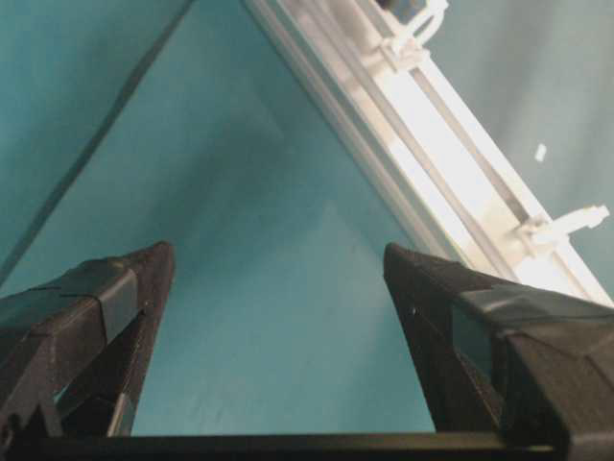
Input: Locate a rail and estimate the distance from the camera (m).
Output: (451,163), 0.31 m
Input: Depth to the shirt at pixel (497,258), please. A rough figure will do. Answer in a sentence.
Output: I can't see the shirt here.
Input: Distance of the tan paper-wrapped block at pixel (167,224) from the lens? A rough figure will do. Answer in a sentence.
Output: I don't see any tan paper-wrapped block in this image.
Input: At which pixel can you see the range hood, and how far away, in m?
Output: I'd need a view that shows the range hood, and this one doesn't.
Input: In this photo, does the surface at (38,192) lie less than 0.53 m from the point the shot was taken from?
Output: yes
